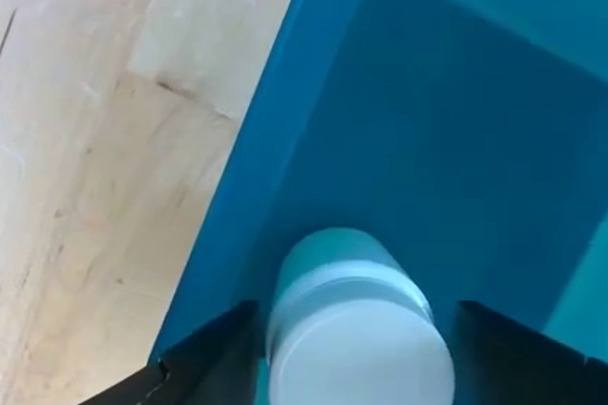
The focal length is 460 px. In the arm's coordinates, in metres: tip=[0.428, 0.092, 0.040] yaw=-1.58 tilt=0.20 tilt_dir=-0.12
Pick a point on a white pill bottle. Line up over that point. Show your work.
White pill bottle: at (357, 347)
Where the gripper would land: (367, 325)
Offset right in the image ≈ -0.004 m
Offset up in the image ≈ 0.004 m
Image right, in the arm's axes = (cos(yaw), sin(yaw)) = (cos(-1.58), sin(-1.58)) = (-0.009, -1.000)
Image up, in the arm's axes = (-sin(yaw), cos(yaw)) = (1.000, -0.009)
Move = offset right * image right + offset up * image up = -0.004 * (-0.009, -1.000) + 0.004 * (1.000, -0.009) = (0.004, 0.004) m
New position = tip + move = (0.428, 0.092) + (0.004, 0.004) = (0.432, 0.096) m
Distance to move = sqrt(0.004^2 + 0.004^2) = 0.006 m
Already lined up (within 0.02 m)? 0.006 < 0.02, so yes
